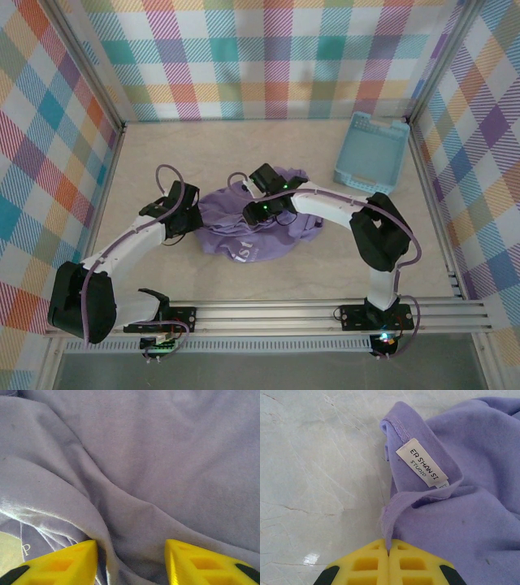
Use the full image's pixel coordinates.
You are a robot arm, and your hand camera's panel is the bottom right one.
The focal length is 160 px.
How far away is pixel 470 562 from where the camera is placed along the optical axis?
12.4cm

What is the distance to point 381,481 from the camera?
6.26 inches

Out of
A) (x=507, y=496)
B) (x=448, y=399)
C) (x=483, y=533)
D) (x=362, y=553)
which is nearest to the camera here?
(x=362, y=553)

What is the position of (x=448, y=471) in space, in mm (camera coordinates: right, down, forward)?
(49, -13, 127)

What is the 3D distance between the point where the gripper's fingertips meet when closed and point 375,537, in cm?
6.9

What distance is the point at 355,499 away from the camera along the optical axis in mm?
156

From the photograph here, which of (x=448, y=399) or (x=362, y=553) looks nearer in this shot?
(x=362, y=553)

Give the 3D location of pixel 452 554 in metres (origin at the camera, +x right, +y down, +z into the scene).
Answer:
(0.049, 0.050, 0.119)

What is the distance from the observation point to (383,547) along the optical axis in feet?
0.259

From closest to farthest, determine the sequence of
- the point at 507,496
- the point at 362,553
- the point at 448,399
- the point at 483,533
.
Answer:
1. the point at 362,553
2. the point at 483,533
3. the point at 507,496
4. the point at 448,399

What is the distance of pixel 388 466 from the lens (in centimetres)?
16.0

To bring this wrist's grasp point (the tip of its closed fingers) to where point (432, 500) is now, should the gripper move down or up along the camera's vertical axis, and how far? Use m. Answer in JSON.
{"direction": "up", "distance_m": 0.025}

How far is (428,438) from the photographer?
121 mm

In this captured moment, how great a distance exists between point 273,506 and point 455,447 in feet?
0.578

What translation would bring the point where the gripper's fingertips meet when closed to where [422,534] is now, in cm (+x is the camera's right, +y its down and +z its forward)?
(2.4, -0.2, 2.2)

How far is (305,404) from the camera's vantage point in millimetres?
149

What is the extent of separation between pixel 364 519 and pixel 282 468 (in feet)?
0.296

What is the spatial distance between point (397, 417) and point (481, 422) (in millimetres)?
73

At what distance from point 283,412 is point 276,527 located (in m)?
0.107

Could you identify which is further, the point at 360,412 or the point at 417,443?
the point at 360,412

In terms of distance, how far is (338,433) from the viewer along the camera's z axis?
0.153 m

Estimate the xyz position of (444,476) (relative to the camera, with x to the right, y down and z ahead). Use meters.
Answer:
(0.046, -0.009, 0.128)

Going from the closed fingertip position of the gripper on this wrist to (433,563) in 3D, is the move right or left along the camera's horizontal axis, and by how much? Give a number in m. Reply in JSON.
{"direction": "right", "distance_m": 0.018}

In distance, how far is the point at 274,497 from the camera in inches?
5.77

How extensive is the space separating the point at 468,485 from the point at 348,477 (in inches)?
4.39

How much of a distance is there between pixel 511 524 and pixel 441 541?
2.22 inches

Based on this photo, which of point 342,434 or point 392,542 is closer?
point 392,542
